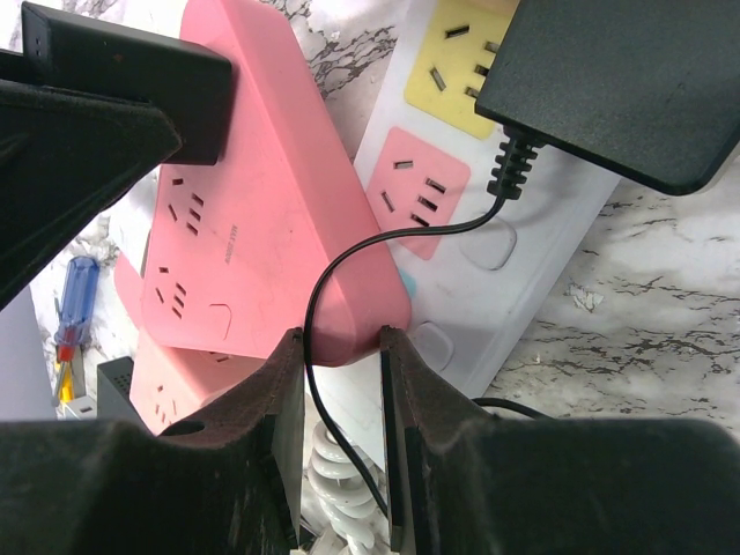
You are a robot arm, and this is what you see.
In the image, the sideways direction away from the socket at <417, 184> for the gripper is left.
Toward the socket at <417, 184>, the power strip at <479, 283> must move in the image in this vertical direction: up.
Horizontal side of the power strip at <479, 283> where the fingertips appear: left
